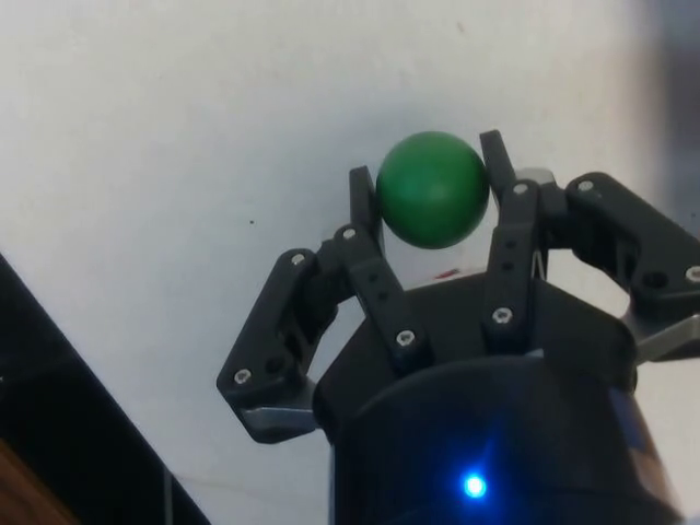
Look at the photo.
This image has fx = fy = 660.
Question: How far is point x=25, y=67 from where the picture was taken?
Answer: Approximately 36.5cm

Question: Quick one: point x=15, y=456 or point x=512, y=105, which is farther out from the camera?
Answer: Point x=15, y=456

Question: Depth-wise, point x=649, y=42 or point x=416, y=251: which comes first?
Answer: Point x=649, y=42

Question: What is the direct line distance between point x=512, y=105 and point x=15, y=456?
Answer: Approximately 61.2cm

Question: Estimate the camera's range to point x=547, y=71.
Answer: Approximately 33.0cm

